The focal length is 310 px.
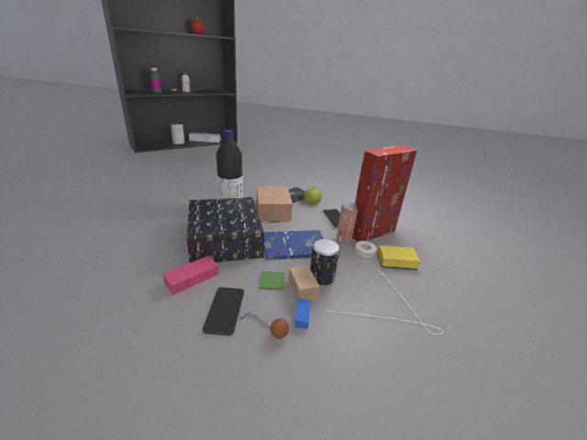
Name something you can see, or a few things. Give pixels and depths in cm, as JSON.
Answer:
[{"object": "block", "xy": [303, 313], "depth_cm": 72.1}, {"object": "book", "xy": [290, 244], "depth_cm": 98.6}, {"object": "tile", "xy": [272, 280], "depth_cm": 83.8}]

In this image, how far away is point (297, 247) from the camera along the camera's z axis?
97.1 centimetres

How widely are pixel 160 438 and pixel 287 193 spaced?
845 mm

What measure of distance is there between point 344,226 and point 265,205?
0.29 meters

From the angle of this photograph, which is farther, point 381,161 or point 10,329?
point 381,161

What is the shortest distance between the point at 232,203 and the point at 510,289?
88.7 cm

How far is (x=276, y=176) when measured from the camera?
1.53 meters

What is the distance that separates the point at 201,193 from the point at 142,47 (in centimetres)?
97.1

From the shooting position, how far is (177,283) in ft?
2.52

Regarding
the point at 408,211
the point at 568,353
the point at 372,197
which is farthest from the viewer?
the point at 408,211

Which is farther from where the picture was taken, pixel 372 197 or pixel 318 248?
pixel 372 197

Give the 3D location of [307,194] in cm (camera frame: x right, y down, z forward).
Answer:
(5.8, -10.2, 124.2)

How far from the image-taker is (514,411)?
22.69 inches

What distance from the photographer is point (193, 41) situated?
1.75 metres

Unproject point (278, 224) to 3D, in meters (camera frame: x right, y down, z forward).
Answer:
(-0.055, 0.015, 1.120)

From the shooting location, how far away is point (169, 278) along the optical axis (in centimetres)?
78.0

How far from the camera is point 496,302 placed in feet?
2.74

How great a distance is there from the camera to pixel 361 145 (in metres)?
2.15
